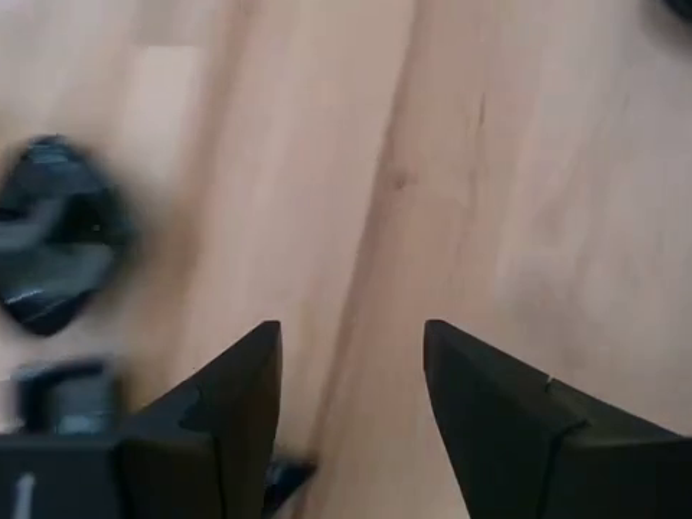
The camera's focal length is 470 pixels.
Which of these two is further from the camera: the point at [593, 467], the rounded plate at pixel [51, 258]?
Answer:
Probably the rounded plate at pixel [51, 258].
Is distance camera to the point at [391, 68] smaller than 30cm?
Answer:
Yes.
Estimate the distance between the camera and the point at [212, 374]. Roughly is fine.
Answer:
The depth is 8cm.
